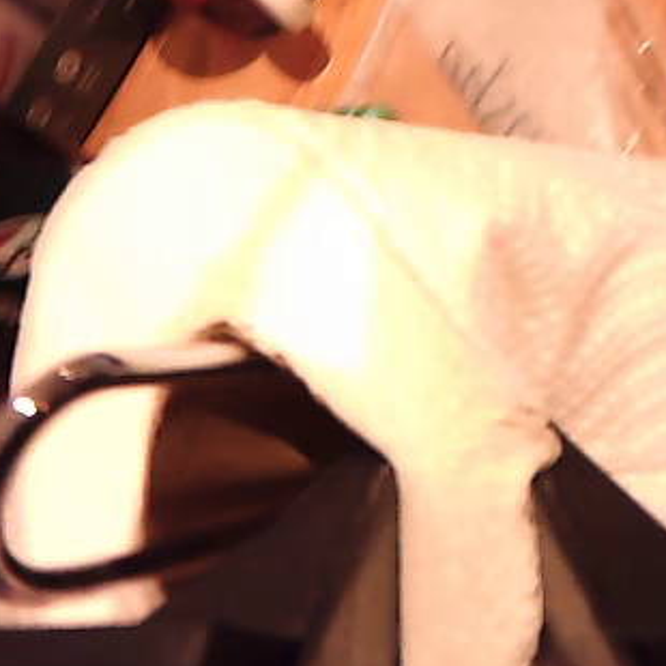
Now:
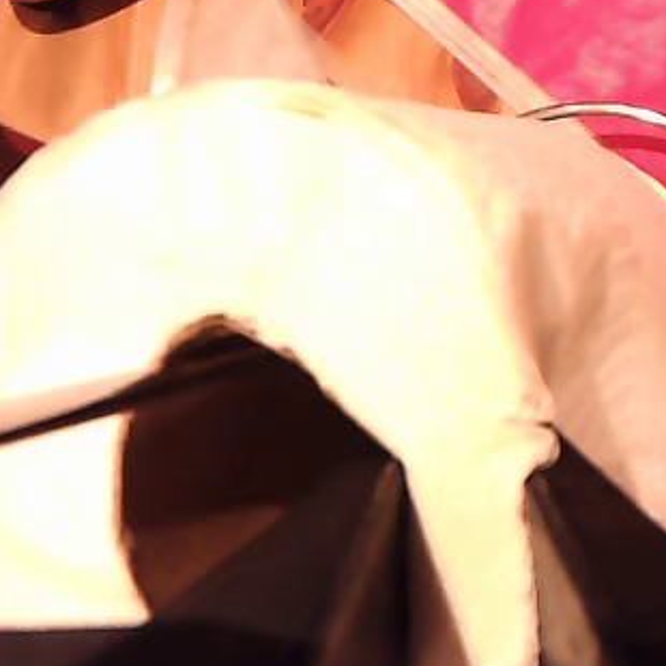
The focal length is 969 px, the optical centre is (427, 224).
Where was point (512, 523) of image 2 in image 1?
moved
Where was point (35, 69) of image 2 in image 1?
out of view
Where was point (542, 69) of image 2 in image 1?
out of view
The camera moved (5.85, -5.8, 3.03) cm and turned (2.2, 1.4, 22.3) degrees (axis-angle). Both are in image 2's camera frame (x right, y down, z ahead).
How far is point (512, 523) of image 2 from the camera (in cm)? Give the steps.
Match in image 1: it moved, so can't triangulate
Depth by eye ≈ 10.3 cm
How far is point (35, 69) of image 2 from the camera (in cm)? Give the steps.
Match in image 1: out of view, so can't triangulate
Depth by eye ≈ 47.0 cm
